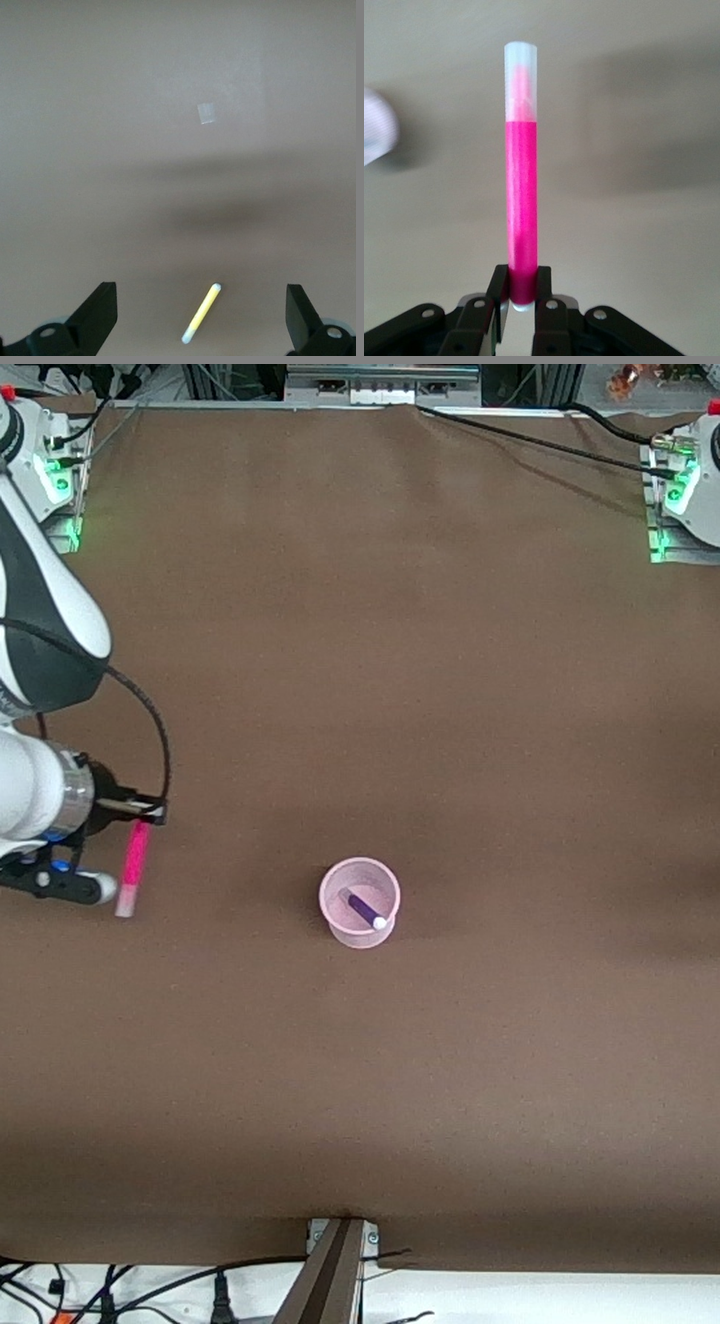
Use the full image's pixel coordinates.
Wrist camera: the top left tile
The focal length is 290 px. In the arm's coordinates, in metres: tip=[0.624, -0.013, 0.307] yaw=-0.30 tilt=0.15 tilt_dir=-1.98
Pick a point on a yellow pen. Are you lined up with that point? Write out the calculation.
Yellow pen: pixel (201, 313)
Spot straight below the gripper: (216, 174)
Offset right in the picture ≈ -0.033 m
Offset up in the picture ≈ -0.255 m
Picture right, in the arm's axes = (cos(yaw), sin(yaw)) = (cos(-0.30), sin(-0.30)) = (0.955, -0.296)
Picture up, in the arm's axes = (-sin(yaw), cos(yaw)) = (0.296, 0.955)
Move = offset right × picture right + offset up × picture up = -0.033 × (0.955, -0.296) + (-0.255) × (0.296, 0.955) = (-0.107, -0.234) m
Goal = tip + move = (0.624, -0.013) + (-0.107, -0.234) = (0.517, -0.247) m
Distance to move = √((-0.107)² + (-0.234)²) = 0.257 m
Lined up (within 0.02 m)? 0.257 ≥ 0.02, so no
